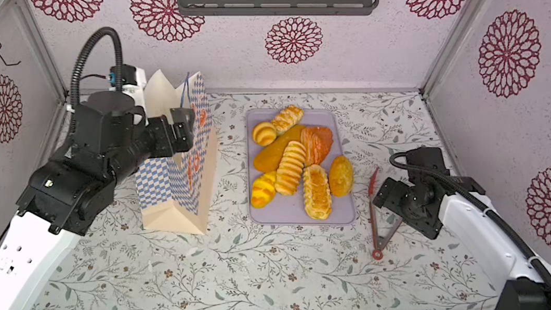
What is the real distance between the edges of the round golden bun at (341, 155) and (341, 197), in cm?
10.8
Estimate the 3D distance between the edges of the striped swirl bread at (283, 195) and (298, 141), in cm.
14.5
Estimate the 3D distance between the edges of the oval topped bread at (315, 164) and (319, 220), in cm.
14.5
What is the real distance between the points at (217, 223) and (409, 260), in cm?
45.5
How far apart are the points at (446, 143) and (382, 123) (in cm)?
20.7
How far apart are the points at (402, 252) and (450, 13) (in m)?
0.670
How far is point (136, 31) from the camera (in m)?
1.110
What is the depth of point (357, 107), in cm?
120.8
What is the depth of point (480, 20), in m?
1.040
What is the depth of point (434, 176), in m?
0.632
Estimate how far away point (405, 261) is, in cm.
89.4
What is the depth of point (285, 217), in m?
0.944
